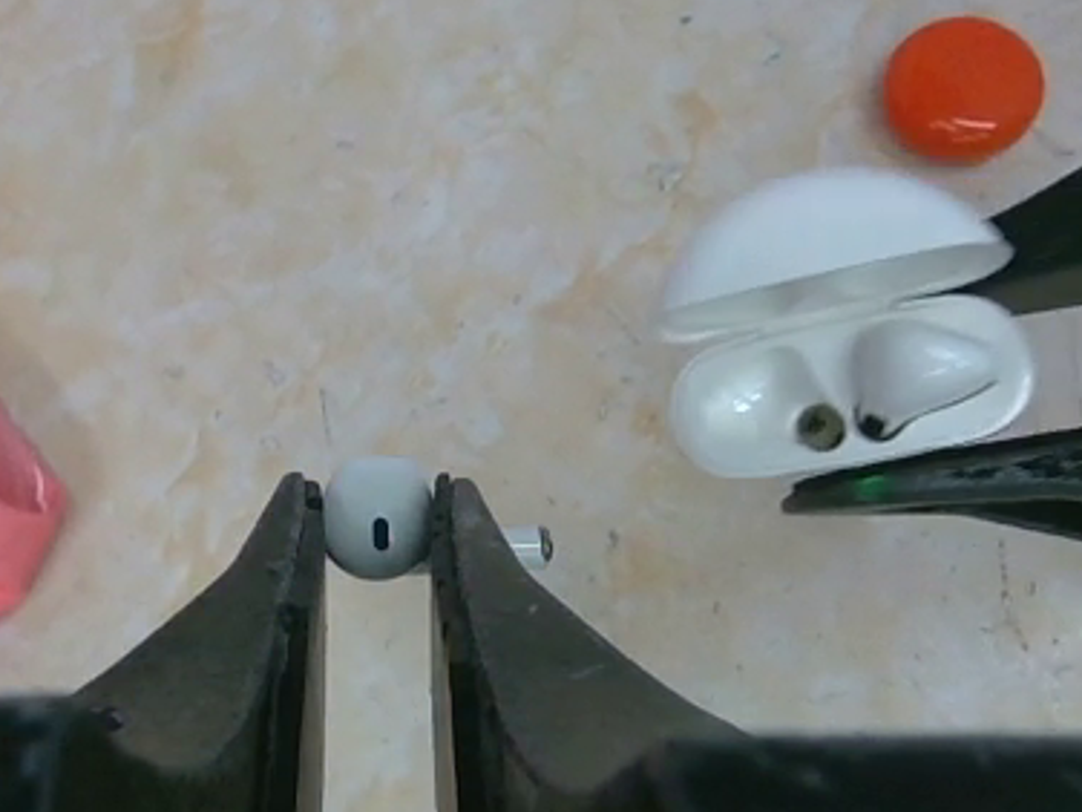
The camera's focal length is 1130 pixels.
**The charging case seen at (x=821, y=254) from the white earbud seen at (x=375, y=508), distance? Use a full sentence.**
The real-world distance between the charging case seen at (x=821, y=254) and the white earbud seen at (x=375, y=508) is approximately 7 cm.

